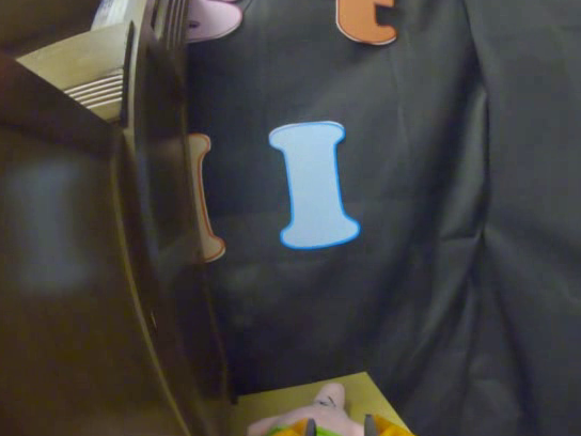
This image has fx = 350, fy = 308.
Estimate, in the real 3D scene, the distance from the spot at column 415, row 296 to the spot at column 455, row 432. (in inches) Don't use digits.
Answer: twenty-seven inches
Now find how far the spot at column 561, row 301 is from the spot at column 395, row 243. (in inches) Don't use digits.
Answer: seventeen inches
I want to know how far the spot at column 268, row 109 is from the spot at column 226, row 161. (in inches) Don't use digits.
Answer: six inches
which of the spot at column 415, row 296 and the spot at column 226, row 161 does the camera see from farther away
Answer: the spot at column 415, row 296
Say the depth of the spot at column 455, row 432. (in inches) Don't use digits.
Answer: thirty-five inches
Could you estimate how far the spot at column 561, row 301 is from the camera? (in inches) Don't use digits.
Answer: twenty-two inches
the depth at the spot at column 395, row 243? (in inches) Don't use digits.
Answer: thirty-one inches
